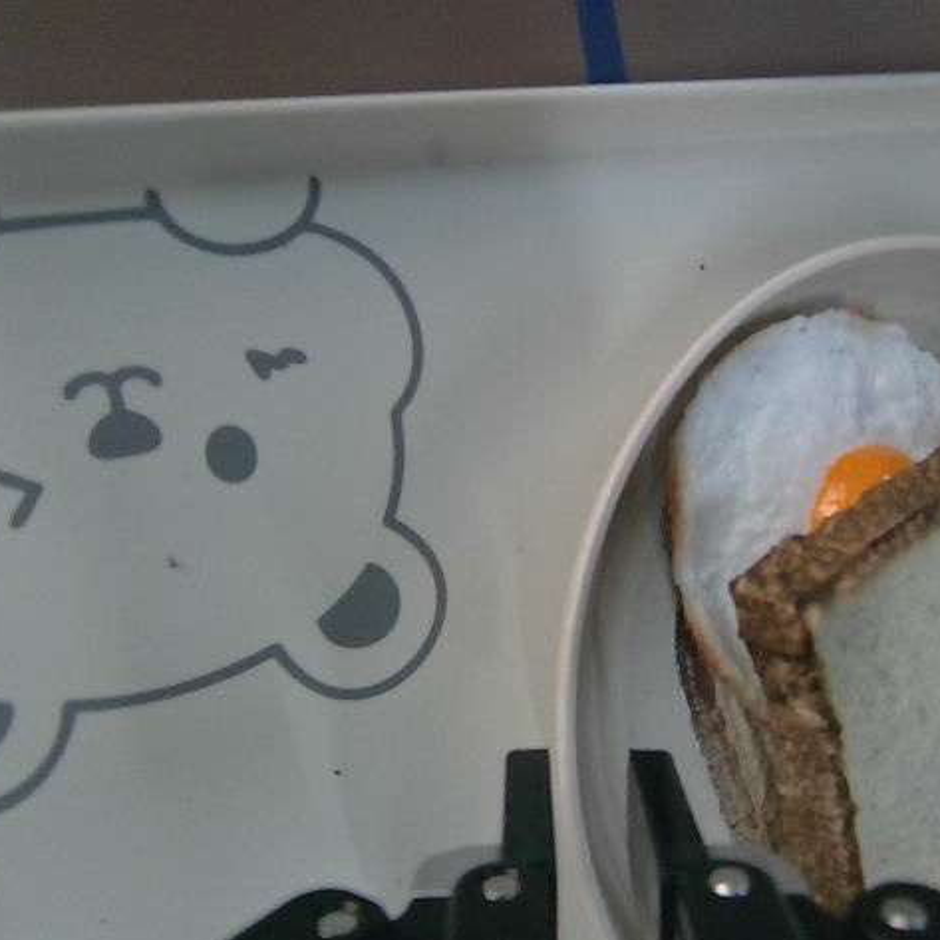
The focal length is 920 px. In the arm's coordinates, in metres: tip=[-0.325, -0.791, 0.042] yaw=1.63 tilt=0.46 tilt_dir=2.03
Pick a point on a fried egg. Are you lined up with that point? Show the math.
Fried egg: pixel (823, 406)
Spot straight below the gripper: (507, 765)
Gap right in the image ≈ 0.060 m
Gap up in the image ≈ 0.074 m
Image right, in the arm's axes = (cos(yaw), sin(yaw)) = (cos(1.63), sin(1.63)) = (-0.059, 0.998)
Image up, in the arm's axes = (-sin(yaw), cos(yaw)) = (-0.998, -0.059)
Move = gap right · image right + gap up · image up = 0.060 · (-0.059, 0.998) + 0.074 · (-0.998, -0.059) = (-0.077, 0.056) m
Target = tip + move = (-0.325, -0.791) + (-0.077, 0.056) = (-0.402, -0.735) m
Length of the move = √((-0.077)² + 0.056²) = 0.095 m
Lined up (within 0.02 m)? 0.095 ≥ 0.02, so no
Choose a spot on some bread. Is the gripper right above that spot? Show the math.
Bread: pixel (939, 736)
Spot straight below the gripper: (507, 765)
Gap right in the image ≈ 0.073 m
Gap up in the image ≈ 0.008 m
Image right, in the arm's axes = (cos(yaw), sin(yaw)) = (cos(1.63), sin(1.63)) = (-0.059, 0.998)
Image up, in the arm's axes = (-sin(yaw), cos(yaw)) = (-0.998, -0.059)
Move = gap right · image right + gap up · image up = 0.073 · (-0.059, 0.998) + 0.008 · (-0.998, -0.059) = (-0.012, 0.072) m
Target = tip + move = (-0.325, -0.791) + (-0.012, 0.072) = (-0.337, -0.719) m
Length of the move = √((-0.012)² + 0.072²) = 0.073 m
Lined up (within 0.02 m)? 0.073 ≥ 0.02, so no
